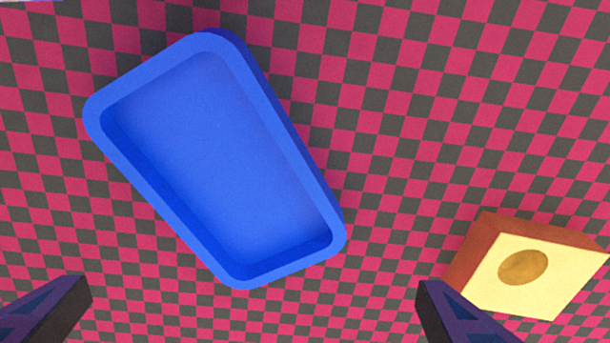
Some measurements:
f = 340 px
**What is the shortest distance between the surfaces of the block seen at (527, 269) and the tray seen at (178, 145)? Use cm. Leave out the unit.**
7.9

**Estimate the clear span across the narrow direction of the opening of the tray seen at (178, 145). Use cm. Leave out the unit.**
6.5

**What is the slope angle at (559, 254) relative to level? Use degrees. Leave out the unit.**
0

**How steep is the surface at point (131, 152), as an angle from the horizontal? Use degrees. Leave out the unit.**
90

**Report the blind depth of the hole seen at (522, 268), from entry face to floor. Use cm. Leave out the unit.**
1.4

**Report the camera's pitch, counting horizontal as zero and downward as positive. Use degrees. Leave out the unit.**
62

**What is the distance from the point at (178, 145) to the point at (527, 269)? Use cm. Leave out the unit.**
21.3

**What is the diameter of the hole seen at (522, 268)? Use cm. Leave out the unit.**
2.8

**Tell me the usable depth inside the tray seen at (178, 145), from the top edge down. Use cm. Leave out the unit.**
1.3

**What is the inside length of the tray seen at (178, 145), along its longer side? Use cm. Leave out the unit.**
11.6

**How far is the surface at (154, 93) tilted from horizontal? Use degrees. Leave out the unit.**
0

